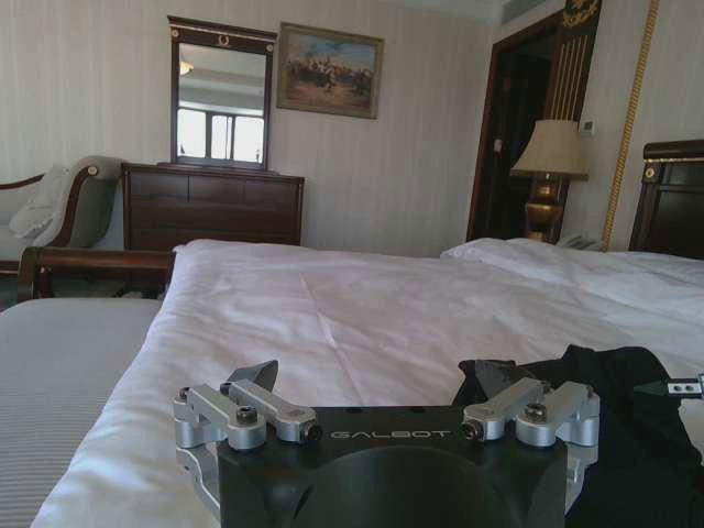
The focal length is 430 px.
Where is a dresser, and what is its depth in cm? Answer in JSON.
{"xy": [177, 204], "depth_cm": 276.8}
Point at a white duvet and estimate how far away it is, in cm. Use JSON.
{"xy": [360, 329], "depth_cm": 76.7}
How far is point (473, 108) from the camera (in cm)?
362.8
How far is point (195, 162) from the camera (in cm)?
314.7
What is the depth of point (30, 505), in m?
0.54
